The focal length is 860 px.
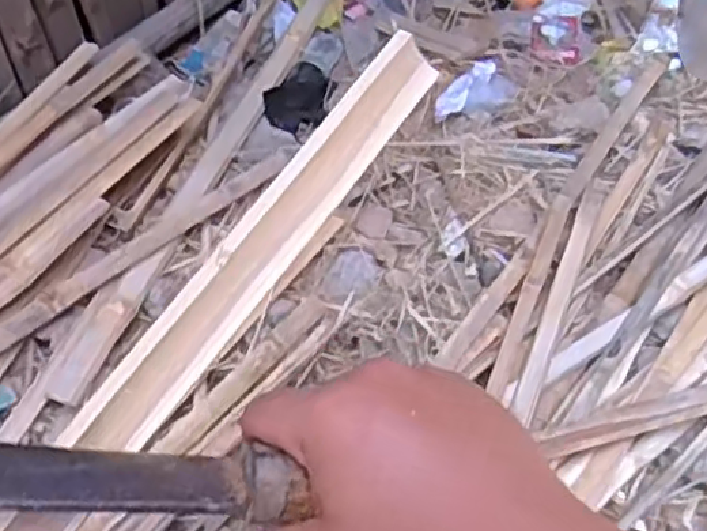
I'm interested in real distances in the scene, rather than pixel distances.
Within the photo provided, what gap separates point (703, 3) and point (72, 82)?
0.93 meters

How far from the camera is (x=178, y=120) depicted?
1.02m

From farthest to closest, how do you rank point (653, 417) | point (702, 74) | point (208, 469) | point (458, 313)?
point (702, 74)
point (458, 313)
point (653, 417)
point (208, 469)

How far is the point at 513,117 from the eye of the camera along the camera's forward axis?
113.2 centimetres

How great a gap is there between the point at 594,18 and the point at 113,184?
75.8 centimetres

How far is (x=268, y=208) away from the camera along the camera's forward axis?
368 mm

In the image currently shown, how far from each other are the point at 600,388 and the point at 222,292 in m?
0.59

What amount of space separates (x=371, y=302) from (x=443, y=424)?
62.5 centimetres

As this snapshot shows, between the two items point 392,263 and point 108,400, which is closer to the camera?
point 108,400

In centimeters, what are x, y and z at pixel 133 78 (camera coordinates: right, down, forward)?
(-27.9, -23.8, 110.1)

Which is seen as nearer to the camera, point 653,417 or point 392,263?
point 653,417

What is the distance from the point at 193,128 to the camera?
41.25 inches

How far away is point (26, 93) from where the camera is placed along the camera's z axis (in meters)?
1.05

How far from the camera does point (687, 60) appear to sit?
1.22 meters

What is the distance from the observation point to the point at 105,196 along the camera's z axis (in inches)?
38.27

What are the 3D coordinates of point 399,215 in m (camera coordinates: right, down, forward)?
(0.054, -0.059, 1.027)

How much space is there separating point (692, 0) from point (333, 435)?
1222 mm

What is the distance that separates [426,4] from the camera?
50.60 inches

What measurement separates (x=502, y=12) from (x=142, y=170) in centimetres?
60.4

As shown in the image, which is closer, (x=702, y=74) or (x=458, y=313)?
(x=458, y=313)

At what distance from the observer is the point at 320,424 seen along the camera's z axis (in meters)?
0.32

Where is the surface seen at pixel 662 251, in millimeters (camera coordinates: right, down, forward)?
(347, -16, 960)

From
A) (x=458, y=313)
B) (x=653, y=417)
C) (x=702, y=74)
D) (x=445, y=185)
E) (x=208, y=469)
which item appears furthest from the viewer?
(x=702, y=74)
